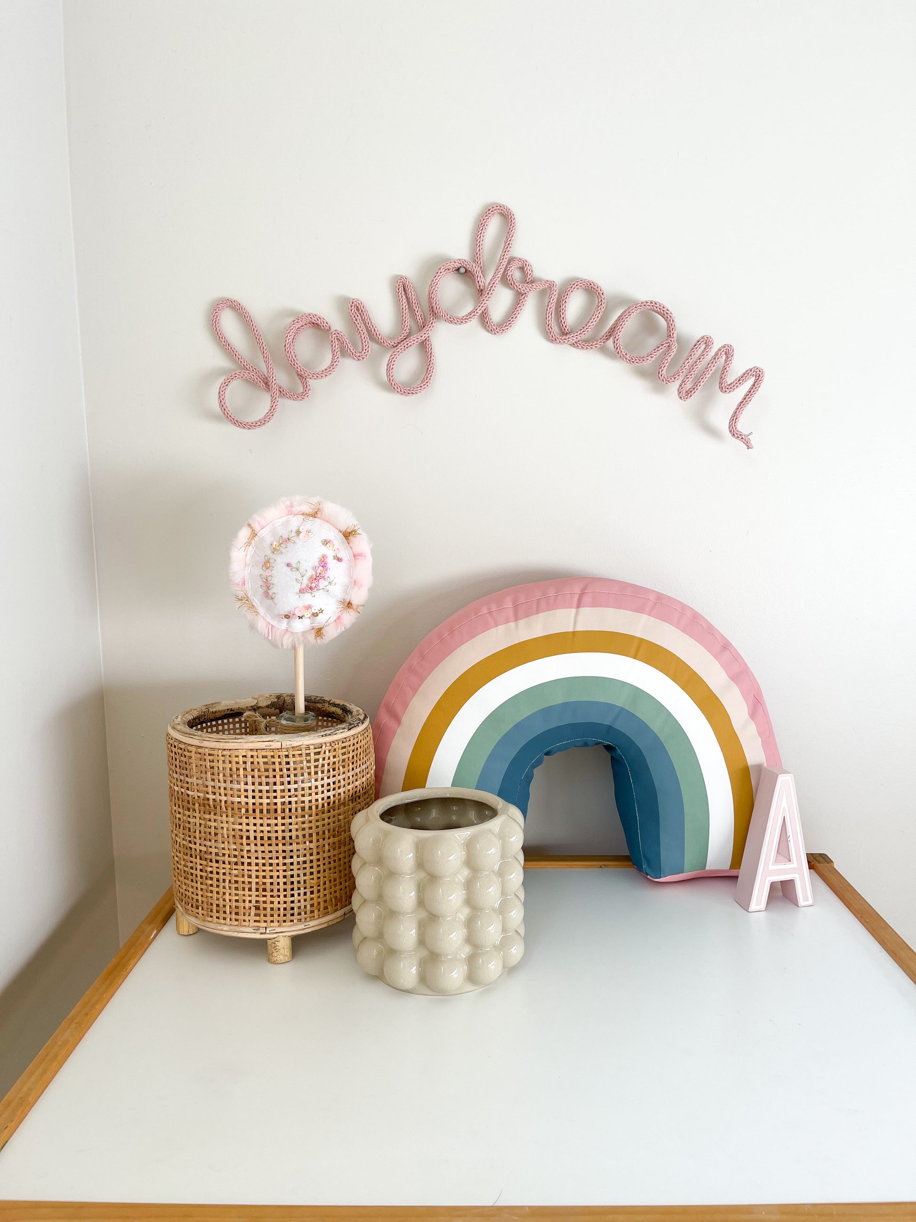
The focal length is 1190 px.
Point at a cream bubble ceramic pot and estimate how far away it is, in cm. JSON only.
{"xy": [438, 888], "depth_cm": 95.8}
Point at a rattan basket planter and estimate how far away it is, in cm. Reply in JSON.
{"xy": [266, 816], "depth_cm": 101.3}
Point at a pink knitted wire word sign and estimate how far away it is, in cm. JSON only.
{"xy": [486, 287], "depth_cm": 116.0}
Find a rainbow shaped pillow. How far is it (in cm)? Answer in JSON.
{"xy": [588, 699], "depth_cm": 113.5}
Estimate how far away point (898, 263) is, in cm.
119.0
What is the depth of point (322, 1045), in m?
0.915
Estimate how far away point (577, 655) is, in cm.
113.6
